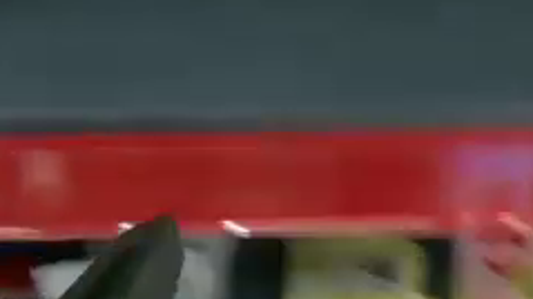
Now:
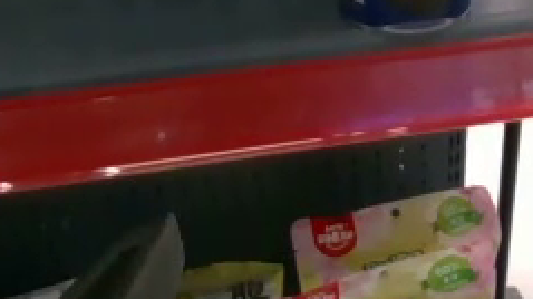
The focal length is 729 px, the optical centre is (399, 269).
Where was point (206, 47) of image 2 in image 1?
[462, 93]
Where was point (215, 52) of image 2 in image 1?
[473, 102]
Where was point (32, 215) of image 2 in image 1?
hidden
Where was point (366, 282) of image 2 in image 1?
out of view
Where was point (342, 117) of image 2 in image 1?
out of view
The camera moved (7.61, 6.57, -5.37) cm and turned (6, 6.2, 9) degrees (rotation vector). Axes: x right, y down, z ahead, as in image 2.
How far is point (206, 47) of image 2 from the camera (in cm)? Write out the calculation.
Same point in image 1: (462, 93)
Lens distortion: small
With the camera's turn undone = (462, 93) rotated by (-6, -6.2, -9) degrees = (361, 171)
Shift in x = 361 - 206 = 155 px
Pixels from centre = 361 - 399 = -38 px
Depth = (focal length · move right - pixels from centre · move ahead) / shift = (729 · 7.61 - (-38) · (-5.37)) / 155 = (5547.69 - 204.06) / 155 = 5343.63 / 155 = 34.5 cm
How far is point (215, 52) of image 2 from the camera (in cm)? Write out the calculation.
Same point in image 1: (473, 102)
Lens distortion: small
With the camera's turn undone = (473, 102) rotated by (-6, -6.2, -9) degrees = (373, 178)
Shift in x = 373 - 215 = 158 px
Pixels from centre = 373 - 399 = -26 px
Depth = (focal length · move right - pixels from centre · move ahead) / shift = (729 · 7.61 - (-26) · (-5.37)) / 158 = (5547.69 - 139.62) / 158 = 5408.07 / 158 = 34.2 cm
